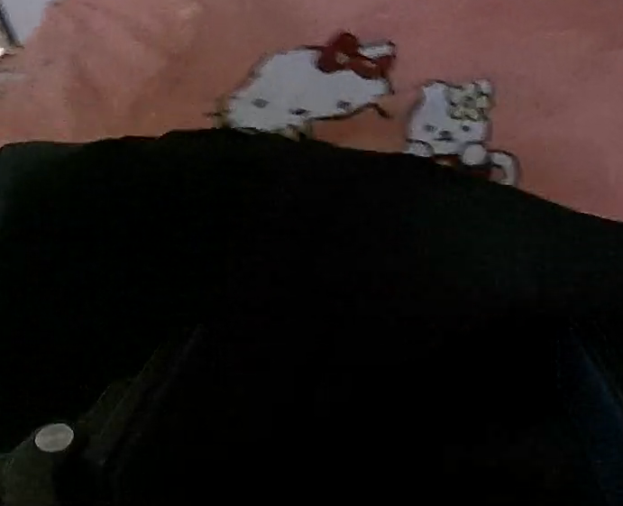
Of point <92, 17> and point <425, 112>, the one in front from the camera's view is point <425, 112>.
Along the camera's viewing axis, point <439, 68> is 43.6cm out.
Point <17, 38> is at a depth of 120.2cm.
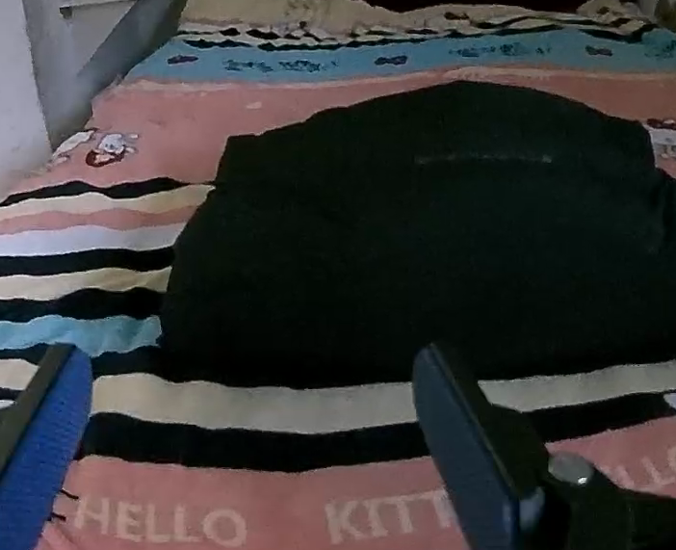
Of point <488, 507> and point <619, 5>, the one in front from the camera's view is point <488, 507>.
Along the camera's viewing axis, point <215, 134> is 89.8cm out.
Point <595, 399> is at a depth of 40.3cm.
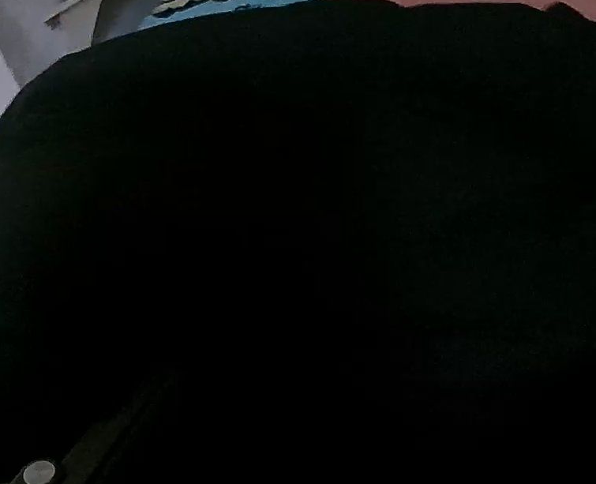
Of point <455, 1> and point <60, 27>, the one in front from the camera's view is point <455, 1>.
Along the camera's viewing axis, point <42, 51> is 115.2cm out.
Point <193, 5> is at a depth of 101.3cm.
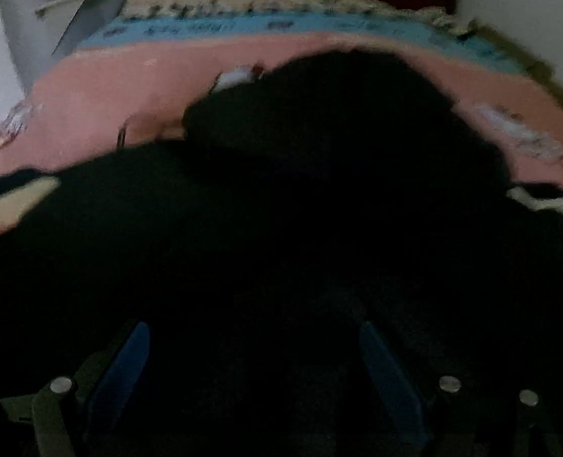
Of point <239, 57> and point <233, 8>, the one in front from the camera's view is point <239, 57>.
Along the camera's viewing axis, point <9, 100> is 72.2cm out.
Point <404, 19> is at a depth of 89.4cm.
